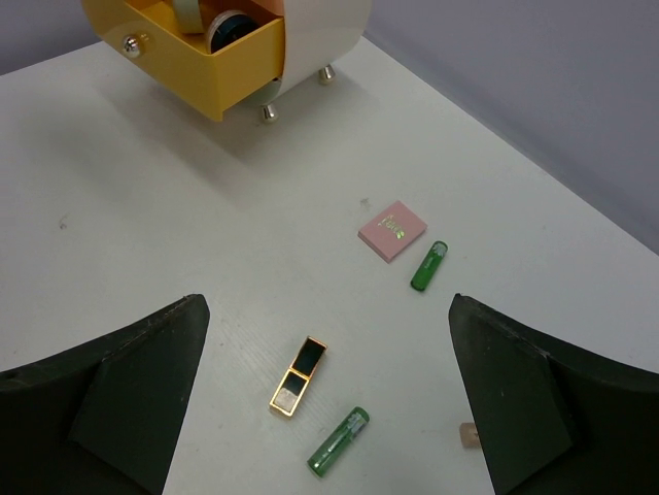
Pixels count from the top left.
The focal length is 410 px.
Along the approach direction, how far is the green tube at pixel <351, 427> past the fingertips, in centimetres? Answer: 3.5 centimetres
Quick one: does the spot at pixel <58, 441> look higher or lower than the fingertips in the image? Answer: Lower
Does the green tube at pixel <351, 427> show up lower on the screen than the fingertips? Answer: Yes
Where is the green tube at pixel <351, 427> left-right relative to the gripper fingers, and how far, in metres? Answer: Right: 0.023 metres
